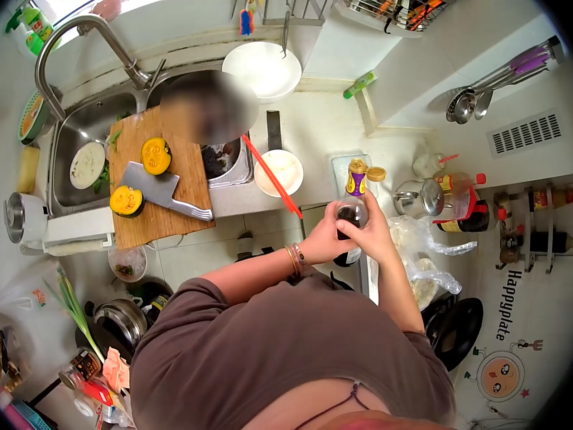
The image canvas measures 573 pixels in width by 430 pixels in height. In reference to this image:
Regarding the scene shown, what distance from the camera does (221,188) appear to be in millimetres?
545

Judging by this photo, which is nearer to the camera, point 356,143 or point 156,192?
point 156,192

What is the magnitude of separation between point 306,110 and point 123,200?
0.556 metres

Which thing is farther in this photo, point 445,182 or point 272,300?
point 445,182

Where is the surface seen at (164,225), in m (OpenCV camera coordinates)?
(-0.302, 0.027, 0.485)

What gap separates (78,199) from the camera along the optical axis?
1.847ft

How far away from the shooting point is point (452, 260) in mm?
733

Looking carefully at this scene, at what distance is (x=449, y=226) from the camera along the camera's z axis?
1.983 ft

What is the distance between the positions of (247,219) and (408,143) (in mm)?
1007

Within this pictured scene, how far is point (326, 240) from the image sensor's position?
37.7 centimetres

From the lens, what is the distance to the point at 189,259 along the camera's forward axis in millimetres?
1246

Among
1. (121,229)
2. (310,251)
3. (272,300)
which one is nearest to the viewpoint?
(272,300)

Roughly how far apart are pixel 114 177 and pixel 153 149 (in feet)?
0.542

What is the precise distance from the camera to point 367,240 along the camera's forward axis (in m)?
0.350

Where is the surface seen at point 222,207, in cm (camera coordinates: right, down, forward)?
(-16.0, -1.8, 54.0)

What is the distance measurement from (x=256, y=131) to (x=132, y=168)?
35.9cm

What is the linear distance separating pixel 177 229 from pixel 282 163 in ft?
1.011

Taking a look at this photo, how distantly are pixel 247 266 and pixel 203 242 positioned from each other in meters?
1.003

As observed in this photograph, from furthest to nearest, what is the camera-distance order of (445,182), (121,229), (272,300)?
1. (445,182)
2. (121,229)
3. (272,300)

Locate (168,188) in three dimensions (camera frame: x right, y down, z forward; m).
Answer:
(-0.291, -0.066, 0.488)

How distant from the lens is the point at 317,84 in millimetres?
568

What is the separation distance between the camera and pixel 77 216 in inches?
17.64
